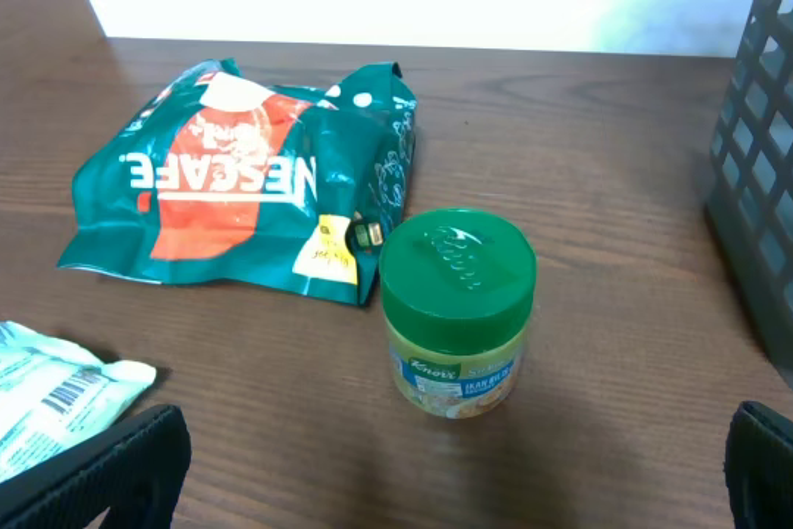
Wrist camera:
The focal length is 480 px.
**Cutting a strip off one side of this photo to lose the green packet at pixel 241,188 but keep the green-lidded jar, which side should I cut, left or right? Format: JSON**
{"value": "left"}

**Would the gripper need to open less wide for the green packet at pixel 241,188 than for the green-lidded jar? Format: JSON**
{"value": "no"}

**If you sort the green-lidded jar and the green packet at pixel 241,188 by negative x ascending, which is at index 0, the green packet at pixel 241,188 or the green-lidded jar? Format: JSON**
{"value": "the green-lidded jar"}

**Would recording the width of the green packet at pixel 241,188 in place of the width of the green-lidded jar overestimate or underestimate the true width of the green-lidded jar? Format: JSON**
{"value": "overestimate"}

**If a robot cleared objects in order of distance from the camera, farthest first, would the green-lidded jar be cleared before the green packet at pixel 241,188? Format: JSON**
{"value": "no"}

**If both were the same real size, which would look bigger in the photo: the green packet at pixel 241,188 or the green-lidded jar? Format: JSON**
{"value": "the green-lidded jar"}

